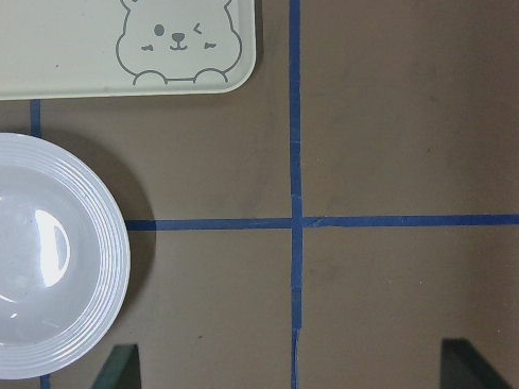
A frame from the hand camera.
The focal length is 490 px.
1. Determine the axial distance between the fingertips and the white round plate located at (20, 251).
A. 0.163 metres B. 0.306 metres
B
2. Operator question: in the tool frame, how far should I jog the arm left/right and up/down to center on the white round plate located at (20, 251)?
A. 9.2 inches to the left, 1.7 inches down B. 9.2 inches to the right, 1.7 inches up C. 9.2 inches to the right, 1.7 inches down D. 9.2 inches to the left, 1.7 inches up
A
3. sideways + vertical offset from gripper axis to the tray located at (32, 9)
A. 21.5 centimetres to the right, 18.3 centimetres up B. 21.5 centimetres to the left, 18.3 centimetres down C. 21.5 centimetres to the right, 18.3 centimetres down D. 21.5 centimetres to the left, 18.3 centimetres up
D
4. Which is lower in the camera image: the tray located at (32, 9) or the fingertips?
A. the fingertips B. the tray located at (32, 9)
A
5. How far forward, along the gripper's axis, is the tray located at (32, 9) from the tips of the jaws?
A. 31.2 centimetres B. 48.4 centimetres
A
